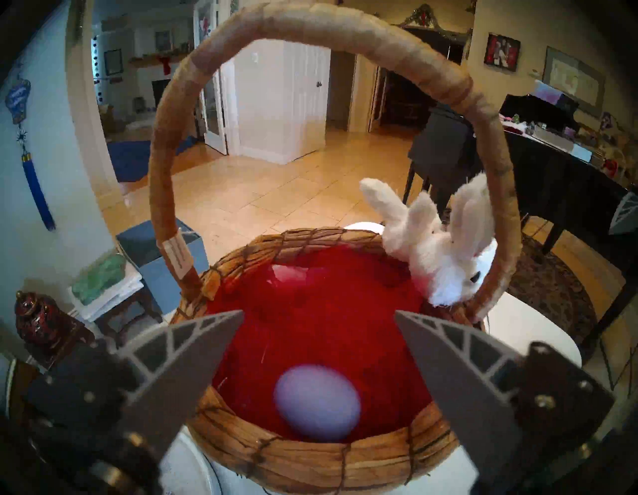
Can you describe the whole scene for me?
A wicker basket with a tall handle sits in front of an open gripper, with a pale purple egg on fluffy red filling inside it and a white plush bunny at its rim. Behind it is a home with a tan tiled floor, a black piano-like piece of furniture on the right and a doorway to another room on the left. Framed pictures hang on the walls.
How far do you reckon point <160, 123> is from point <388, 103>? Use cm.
585.0 centimetres.
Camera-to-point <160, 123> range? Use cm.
9.7 centimetres.
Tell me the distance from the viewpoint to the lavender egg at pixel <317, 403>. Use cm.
12.1 centimetres.
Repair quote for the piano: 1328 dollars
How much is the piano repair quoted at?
1328 dollars
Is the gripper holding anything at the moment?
No, its two jaws are open and nothing is held between them.
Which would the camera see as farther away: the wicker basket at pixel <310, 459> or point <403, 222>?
Point <403, 222>.
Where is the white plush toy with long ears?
It is on the right side of the basket's rim, next to the handle.
